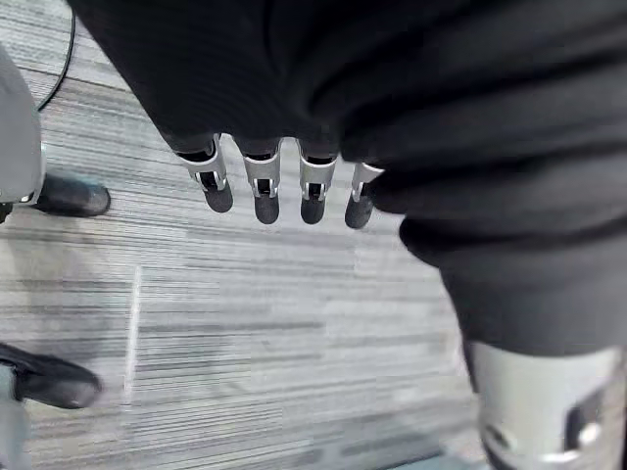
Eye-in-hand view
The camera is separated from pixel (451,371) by seventy-nine centimetres.
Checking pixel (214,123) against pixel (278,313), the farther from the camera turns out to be pixel (278,313).
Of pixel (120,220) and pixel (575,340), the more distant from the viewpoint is pixel (120,220).
